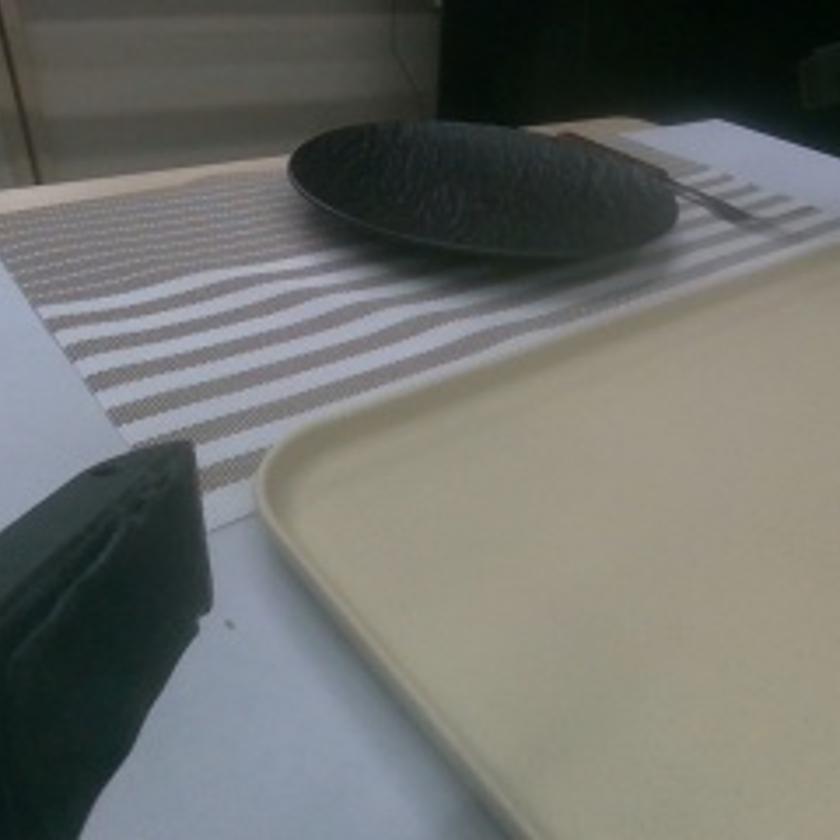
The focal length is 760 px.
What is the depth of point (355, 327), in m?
0.31
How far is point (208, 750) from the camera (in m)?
0.16
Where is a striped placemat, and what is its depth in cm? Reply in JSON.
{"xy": [232, 313], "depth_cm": 30.9}
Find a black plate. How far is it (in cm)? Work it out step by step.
Pixel: (467, 187)
Endpoints: (288, 168), (678, 211)
Size in the image = √((678 - 288)² + (211 - 168)²) = 392 px
True size ≈ 20.6 cm
Distance = focal length × true size / size in the image = 760 × 20.6 / 392 = 39.9 cm
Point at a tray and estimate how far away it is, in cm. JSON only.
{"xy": [596, 533], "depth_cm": 22.1}
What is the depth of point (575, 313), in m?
0.34
